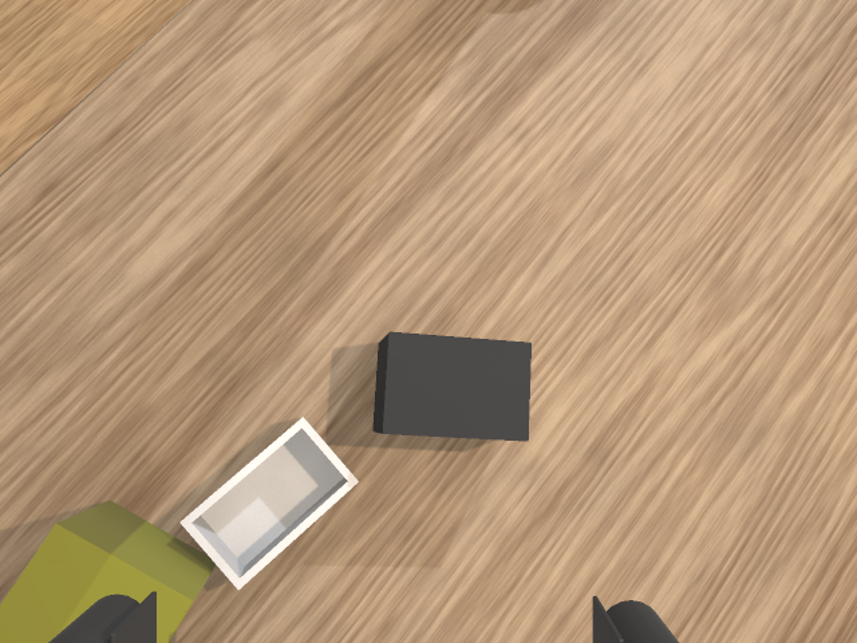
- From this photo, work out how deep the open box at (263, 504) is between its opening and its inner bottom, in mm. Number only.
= 24
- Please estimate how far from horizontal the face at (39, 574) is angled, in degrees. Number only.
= 0
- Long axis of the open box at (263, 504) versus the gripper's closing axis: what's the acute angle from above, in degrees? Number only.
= 42
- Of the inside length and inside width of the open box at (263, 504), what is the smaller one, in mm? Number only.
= 32
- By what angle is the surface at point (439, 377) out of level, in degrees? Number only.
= 0
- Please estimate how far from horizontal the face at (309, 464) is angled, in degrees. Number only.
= 0
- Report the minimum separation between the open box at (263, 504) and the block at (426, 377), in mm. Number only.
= 21
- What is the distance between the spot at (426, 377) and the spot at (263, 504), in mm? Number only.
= 101
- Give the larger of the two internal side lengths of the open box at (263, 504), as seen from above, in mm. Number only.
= 61
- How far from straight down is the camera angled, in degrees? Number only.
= 13
